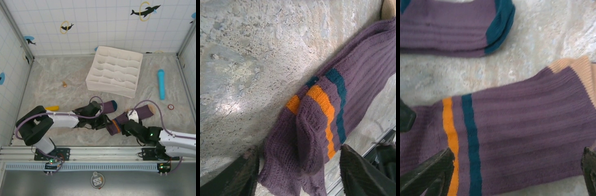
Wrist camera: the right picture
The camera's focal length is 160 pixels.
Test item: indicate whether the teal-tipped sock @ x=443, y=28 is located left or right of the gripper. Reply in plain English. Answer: Relative to the end effector, the teal-tipped sock @ x=443, y=28 falls on the left.
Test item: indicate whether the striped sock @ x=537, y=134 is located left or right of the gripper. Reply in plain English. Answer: Relative to the end effector, the striped sock @ x=537, y=134 falls on the right.
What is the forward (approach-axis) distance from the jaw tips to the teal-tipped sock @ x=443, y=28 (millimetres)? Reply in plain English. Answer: The along-axis distance from the fingertips to the teal-tipped sock @ x=443, y=28 works out to 129 millimetres.
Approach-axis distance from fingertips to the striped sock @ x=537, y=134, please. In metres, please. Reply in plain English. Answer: The fingertips would come level with the striped sock @ x=537, y=134 after a forward move of 0.03 metres.
